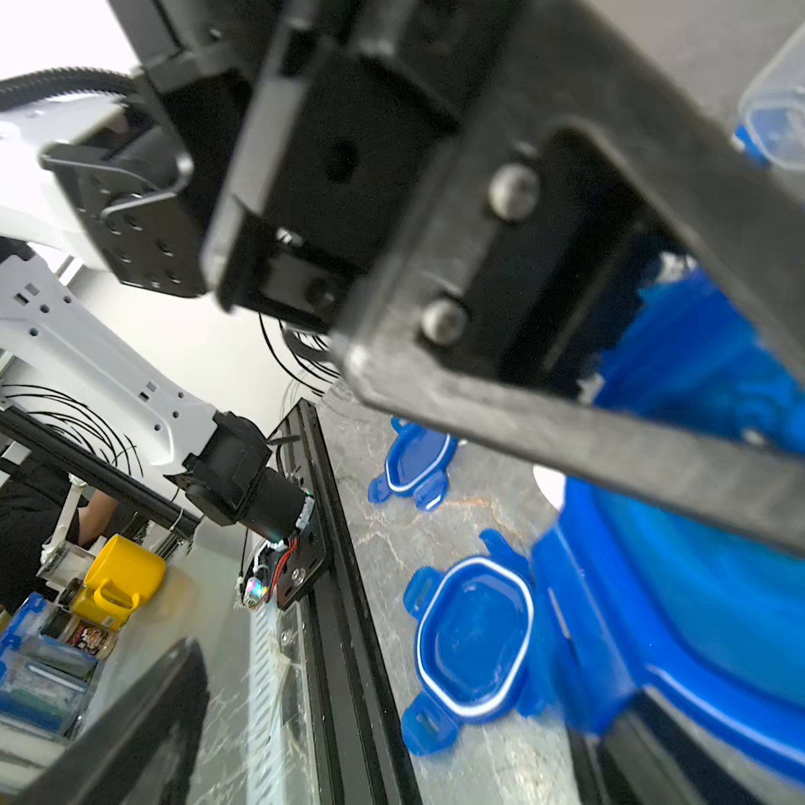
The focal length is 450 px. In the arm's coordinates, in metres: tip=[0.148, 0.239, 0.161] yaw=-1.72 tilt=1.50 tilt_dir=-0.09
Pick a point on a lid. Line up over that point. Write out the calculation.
Lid: pixel (471, 605)
Spot straight below the gripper: below the picture
Gap right in the picture ≈ -0.066 m
Gap up in the picture ≈ 0.120 m
Picture right, in the arm's axes = (cos(yaw), sin(yaw)) = (cos(-1.72), sin(-1.72)) = (-0.149, -0.989)
Picture up, in the arm's axes = (-sin(yaw), cos(yaw)) = (0.989, -0.149)
Move = gap right × picture right + gap up × picture up = -0.066 × (-0.149, -0.989) + 0.120 × (0.989, -0.149) = (0.129, 0.047) m
Goal = tip + move = (0.148, 0.239) + (0.129, 0.047) = (0.277, 0.286) m
Distance to move = √(0.129² + 0.047²) = 0.137 m
Already lined up (within 0.02 m)? 0.137 ≥ 0.02, so no
